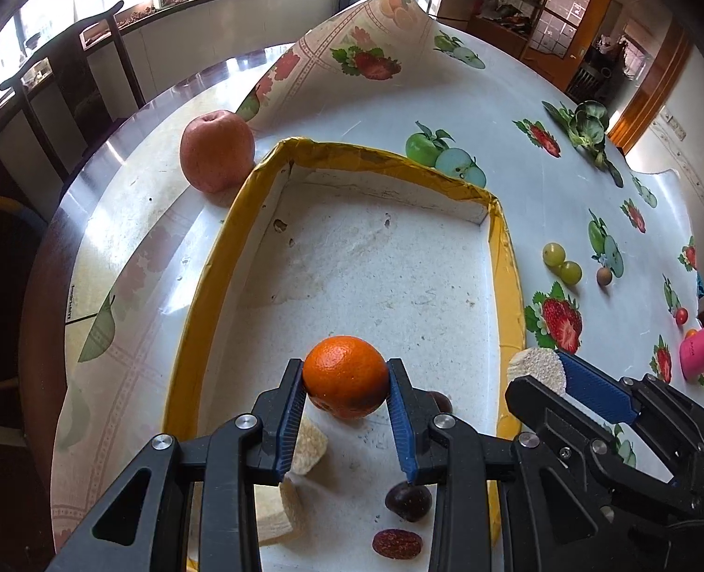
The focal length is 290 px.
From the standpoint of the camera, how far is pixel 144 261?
181 millimetres

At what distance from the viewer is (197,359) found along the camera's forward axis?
135 mm

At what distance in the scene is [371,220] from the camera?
227 millimetres

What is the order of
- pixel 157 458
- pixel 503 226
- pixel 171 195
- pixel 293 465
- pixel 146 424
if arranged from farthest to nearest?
1. pixel 171 195
2. pixel 503 226
3. pixel 146 424
4. pixel 293 465
5. pixel 157 458

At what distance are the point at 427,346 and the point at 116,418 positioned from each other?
0.22 metres

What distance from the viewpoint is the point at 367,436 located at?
0.519ft

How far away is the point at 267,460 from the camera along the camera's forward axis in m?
0.07

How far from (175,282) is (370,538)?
0.23 metres

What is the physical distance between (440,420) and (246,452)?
0.06m

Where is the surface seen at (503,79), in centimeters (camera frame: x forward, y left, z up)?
(32.6, -24.5, 33.2)

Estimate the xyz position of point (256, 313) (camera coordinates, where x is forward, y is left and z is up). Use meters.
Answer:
(0.183, 0.064, -0.018)

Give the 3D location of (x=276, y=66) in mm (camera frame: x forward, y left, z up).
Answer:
(235, 79, 236)

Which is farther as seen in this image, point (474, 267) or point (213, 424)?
point (474, 267)

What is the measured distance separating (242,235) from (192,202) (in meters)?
0.10

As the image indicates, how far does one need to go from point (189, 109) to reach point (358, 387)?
0.47 m

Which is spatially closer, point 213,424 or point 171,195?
point 213,424

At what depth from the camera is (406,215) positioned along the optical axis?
23.5cm

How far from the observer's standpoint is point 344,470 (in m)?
0.15

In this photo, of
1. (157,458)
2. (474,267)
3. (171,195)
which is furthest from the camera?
(171,195)

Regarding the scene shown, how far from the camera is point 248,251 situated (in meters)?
0.19

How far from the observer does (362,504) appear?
0.14 m

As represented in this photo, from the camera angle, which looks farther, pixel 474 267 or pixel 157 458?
pixel 474 267

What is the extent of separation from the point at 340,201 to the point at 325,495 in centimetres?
21.5
